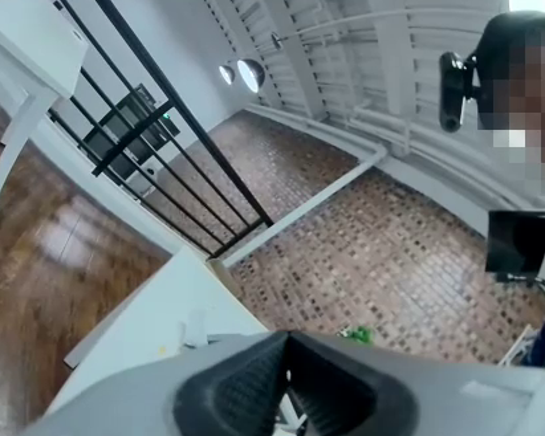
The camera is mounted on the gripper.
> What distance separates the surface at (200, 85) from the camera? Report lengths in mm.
about 4499 mm
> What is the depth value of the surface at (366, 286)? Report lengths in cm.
about 141.1 cm
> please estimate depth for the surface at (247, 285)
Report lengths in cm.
about 189.8 cm
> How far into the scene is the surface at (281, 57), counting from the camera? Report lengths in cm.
about 314.0 cm
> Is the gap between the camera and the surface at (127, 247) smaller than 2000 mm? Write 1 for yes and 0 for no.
1
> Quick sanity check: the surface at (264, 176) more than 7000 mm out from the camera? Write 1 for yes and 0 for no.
0
